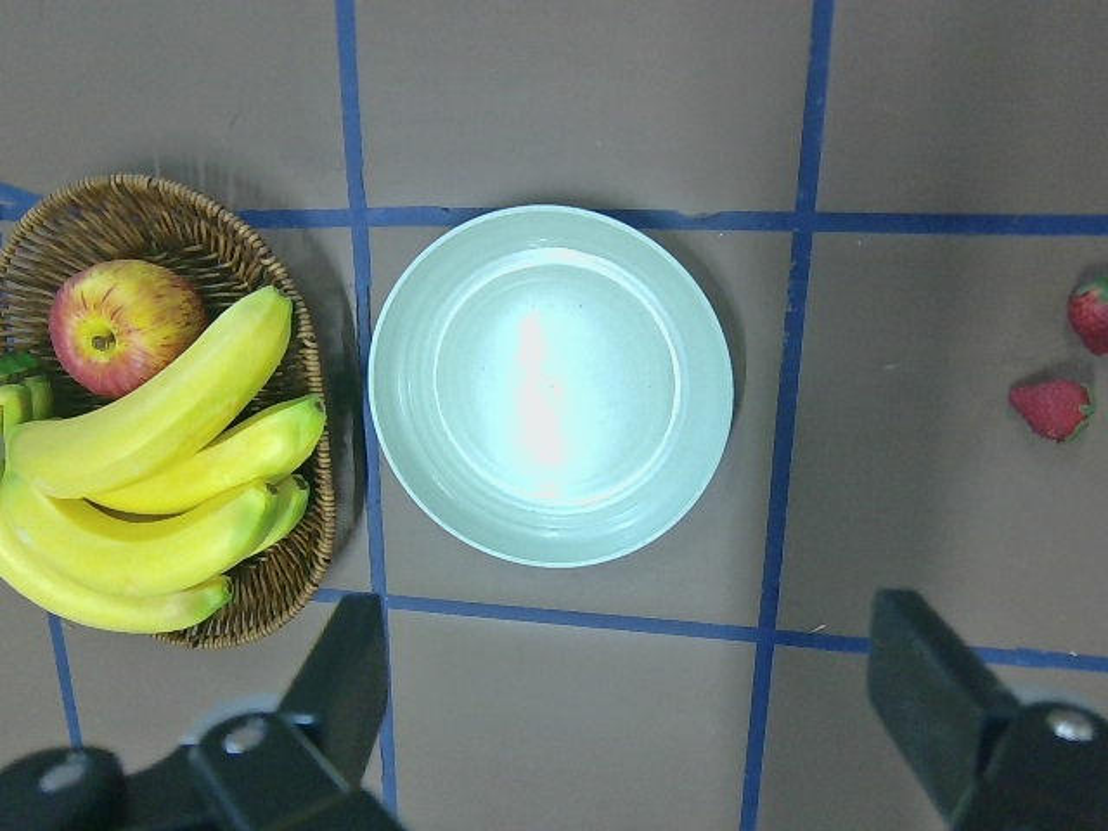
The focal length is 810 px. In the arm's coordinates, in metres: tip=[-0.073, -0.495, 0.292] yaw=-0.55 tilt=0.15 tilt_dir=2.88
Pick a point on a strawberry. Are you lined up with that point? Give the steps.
Strawberry: pixel (1056, 407)
Spot straight below the gripper: (677, 356)
Offset right in the image ~ 0.183 m
Offset up in the image ~ -0.021 m
Image right, in the arm's axes = (cos(yaw), sin(yaw)) = (cos(-0.55), sin(-0.55)) = (0.853, -0.523)
Image up, in the arm's axes = (-sin(yaw), cos(yaw)) = (0.523, 0.853)
Move = offset right * image right + offset up * image up = 0.183 * (0.853, -0.523) + (-0.021) * (0.523, 0.853) = (0.145, -0.114) m
Target = tip + move = (-0.073, -0.495) + (0.145, -0.114) = (0.072, -0.609) m
Length of the move = sqrt(0.145**2 + (-0.114)**2) = 0.184 m
Lined up (within 0.02 m)? 0.184 >= 0.02, so no
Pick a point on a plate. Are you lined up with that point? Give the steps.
Plate: pixel (551, 390)
Spot straight below the gripper: (677, 356)
Offset right in the image ~ -0.069 m
Offset up in the image ~ -0.021 m
Image right, in the arm's axes = (cos(yaw), sin(yaw)) = (cos(-0.55), sin(-0.55)) = (0.853, -0.523)
Image up, in the arm's axes = (-sin(yaw), cos(yaw)) = (0.523, 0.853)
Move = offset right * image right + offset up * image up = -0.069 * (0.853, -0.523) + (-0.021) * (0.523, 0.853) = (-0.070, 0.018) m
Target = tip + move = (-0.073, -0.495) + (-0.070, 0.018) = (-0.143, -0.477) m
Length of the move = sqrt((-0.070)**2 + 0.018**2) = 0.072 m
Lined up (within 0.02 m)? 0.072 >= 0.02, so no
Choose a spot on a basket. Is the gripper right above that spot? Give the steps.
Basket: pixel (125, 215)
Spot straight below the gripper: (677, 356)
Offset right in the image ~ -0.302 m
Offset up in the image ~ 0.078 m
Image right, in the arm's axes = (cos(yaw), sin(yaw)) = (cos(-0.55), sin(-0.55)) = (0.853, -0.523)
Image up, in the arm's axes = (-sin(yaw), cos(yaw)) = (0.523, 0.853)
Move = offset right * image right + offset up * image up = -0.302 * (0.853, -0.523) + 0.078 * (0.523, 0.853) = (-0.217, 0.224) m
Target = tip + move = (-0.073, -0.495) + (-0.217, 0.224) = (-0.290, -0.271) m
Length of the move = sqrt((-0.217)**2 + 0.224**2) = 0.312 m
Lined up (within 0.02 m)? 0.312 >= 0.02, so no
